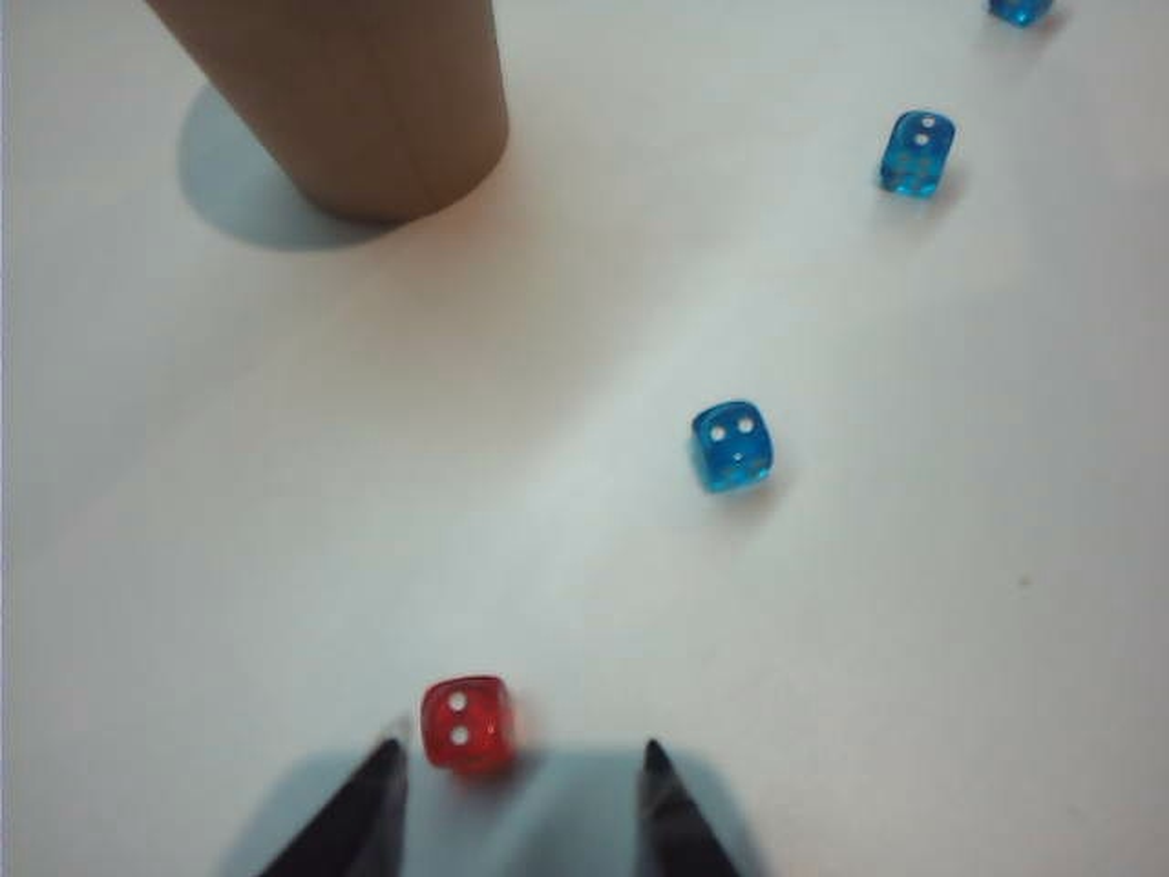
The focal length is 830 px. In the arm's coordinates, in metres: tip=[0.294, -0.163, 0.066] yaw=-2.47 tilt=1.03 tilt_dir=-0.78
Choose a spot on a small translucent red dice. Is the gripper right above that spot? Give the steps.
Small translucent red dice: at (464, 711)
Where the gripper would land: (580, 807)
Error right in the image ~ -0.014 m
Error up in the image ~ 0.011 m
Image right, in the arm's axes = (cos(yaw), sin(yaw)) = (cos(-2.47), sin(-2.47)) = (-0.783, -0.622)
Image up, in the arm's axes = (-sin(yaw), cos(yaw)) = (0.622, -0.783)
Move = error right * image right + error up * image up = -0.014 * (-0.783, -0.622) + 0.011 * (0.622, -0.783) = (0.018, 0.000) m
Target = tip + move = (0.294, -0.163) + (0.018, 0.000) = (0.312, -0.163) m
Length of the move = sqrt(0.018**2 + 0.000**2) = 0.018 m
Lined up (within 0.02 m)? 0.018 < 0.02, so yes
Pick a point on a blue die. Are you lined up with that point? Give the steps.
Blue die: at (916, 154)
Where the gripper would land: (580, 807)
Error right in the image ~ 0.065 m
Error up in the image ~ 0.114 m
Image right, in the arm's axes = (cos(yaw), sin(yaw)) = (cos(-2.47), sin(-2.47)) = (-0.783, -0.622)
Image up, in the arm's axes = (-sin(yaw), cos(yaw)) = (0.622, -0.783)
Move = error right * image right + error up * image up = 0.065 * (-0.783, -0.622) + 0.114 * (0.622, -0.783) = (0.020, -0.130) m
Target = tip + move = (0.294, -0.163) + (0.020, -0.130) = (0.314, -0.293) m
Length of the move = sqrt(0.020**2 + (-0.130)**2) = 0.132 m
Lined up (within 0.02 m)? 0.132 >= 0.02, so no
